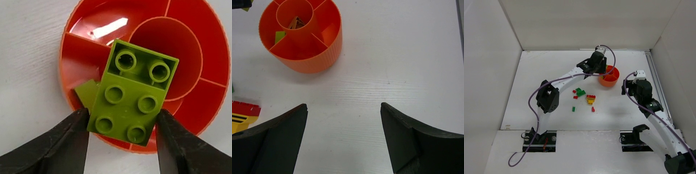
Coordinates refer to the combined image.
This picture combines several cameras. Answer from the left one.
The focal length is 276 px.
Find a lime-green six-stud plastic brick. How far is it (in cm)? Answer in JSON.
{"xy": [132, 95], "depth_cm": 13.9}
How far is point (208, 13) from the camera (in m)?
0.25
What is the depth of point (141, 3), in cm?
28.1
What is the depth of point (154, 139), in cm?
23.0
